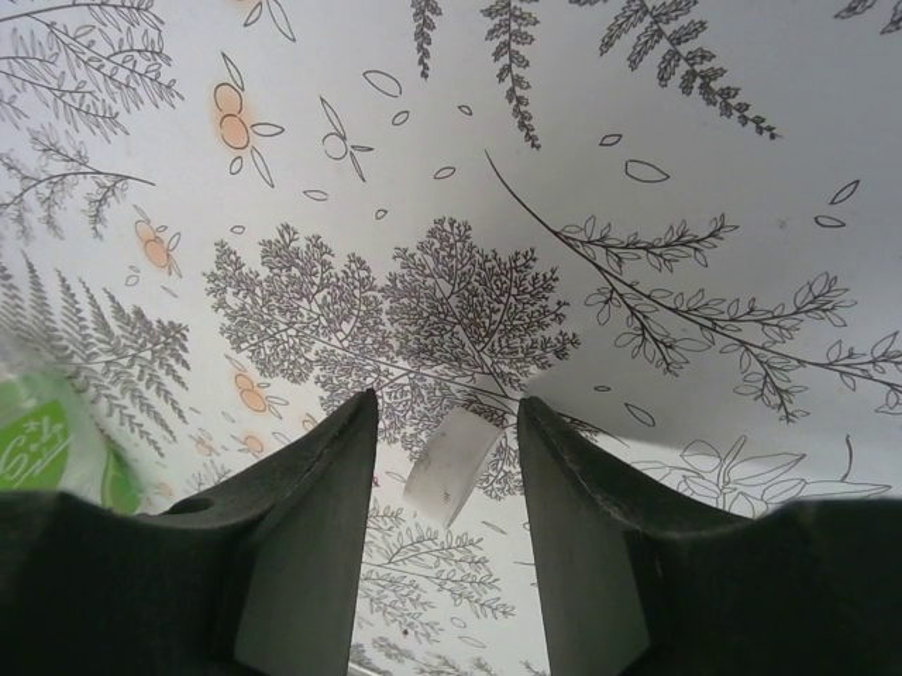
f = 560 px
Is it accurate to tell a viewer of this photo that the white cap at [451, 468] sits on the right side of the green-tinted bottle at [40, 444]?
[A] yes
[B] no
A

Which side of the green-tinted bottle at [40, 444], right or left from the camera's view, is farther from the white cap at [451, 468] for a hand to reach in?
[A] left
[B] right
A

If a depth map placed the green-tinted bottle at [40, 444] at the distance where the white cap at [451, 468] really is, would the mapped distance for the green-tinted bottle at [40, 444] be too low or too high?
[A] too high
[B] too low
B

